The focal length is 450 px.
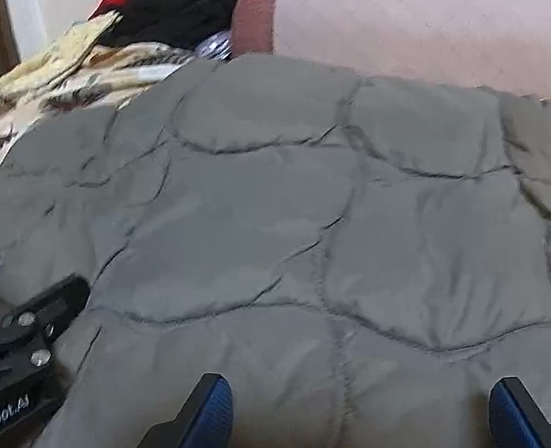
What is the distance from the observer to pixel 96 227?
0.654 ft

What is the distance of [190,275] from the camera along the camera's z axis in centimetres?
16.2

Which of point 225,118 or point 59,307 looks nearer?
point 59,307

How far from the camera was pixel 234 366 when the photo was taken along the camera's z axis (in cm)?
13.3

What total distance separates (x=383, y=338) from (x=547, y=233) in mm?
92

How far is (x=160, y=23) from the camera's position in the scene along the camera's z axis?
791 millimetres

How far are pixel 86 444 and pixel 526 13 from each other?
65.8cm

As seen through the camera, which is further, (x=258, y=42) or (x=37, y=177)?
(x=258, y=42)

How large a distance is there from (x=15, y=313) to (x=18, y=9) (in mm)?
1374

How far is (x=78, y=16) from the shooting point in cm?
110.7

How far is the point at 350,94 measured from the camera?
0.801ft

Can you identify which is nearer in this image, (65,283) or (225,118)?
(65,283)

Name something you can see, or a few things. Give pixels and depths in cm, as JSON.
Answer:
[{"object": "grey quilted jacket", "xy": [368, 236], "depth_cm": 16.7}]

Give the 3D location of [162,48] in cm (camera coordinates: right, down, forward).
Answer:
(-21.2, -31.3, 73.9)

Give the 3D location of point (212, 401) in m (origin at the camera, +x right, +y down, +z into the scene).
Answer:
(-0.016, 0.042, 0.101)

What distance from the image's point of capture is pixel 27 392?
0.411 feet

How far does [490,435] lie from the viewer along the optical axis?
0.108 metres

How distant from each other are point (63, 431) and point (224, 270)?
8.3cm
